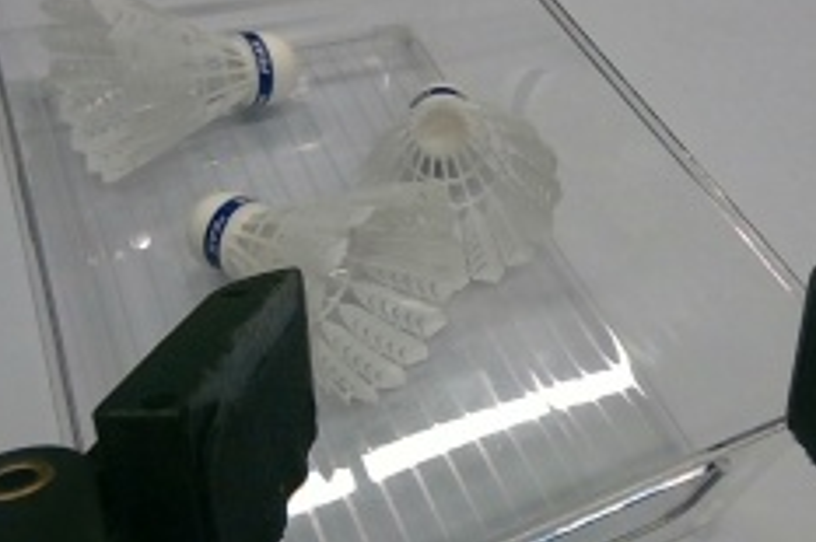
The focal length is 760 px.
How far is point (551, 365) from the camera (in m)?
0.25
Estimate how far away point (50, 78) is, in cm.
28.0
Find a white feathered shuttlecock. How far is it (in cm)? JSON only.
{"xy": [383, 309], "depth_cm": 24.4}
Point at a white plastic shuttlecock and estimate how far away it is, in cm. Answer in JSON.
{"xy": [471, 148], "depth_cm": 25.2}
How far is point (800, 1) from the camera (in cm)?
41.4
